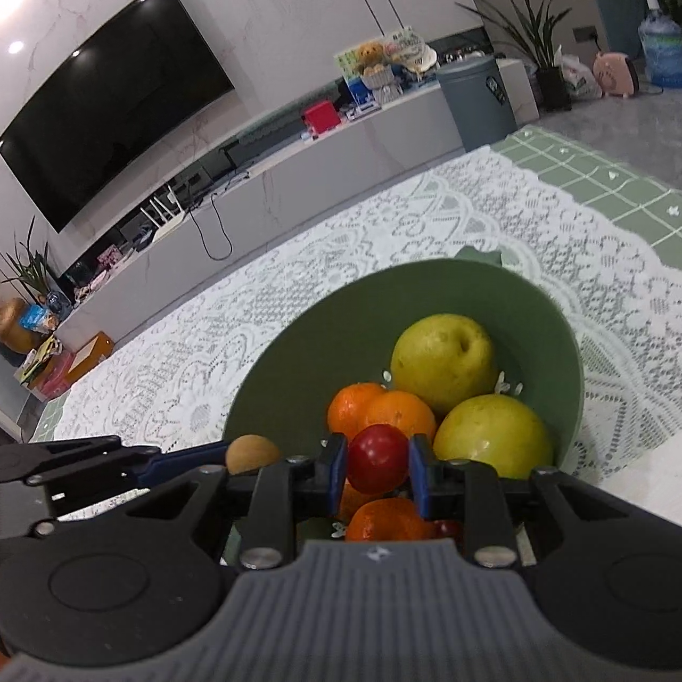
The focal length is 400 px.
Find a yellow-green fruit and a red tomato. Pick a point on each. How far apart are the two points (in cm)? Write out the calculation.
Yellow-green fruit: at (443, 358), depth ≈ 21.6 cm
Red tomato: at (378, 454), depth ≈ 13.5 cm
Difference across the image ≈ 4.7 cm
Depth difference = 21.6 - 13.5 = 8.1 cm
Total distance = √(difference across the image² + depth difference²) = √(4.7² + 8.1²) = 9.4 cm
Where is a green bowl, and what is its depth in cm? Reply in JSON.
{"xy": [342, 342], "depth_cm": 27.4}
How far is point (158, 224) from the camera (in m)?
1.740
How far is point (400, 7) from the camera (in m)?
1.335
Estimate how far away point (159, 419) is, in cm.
41.7
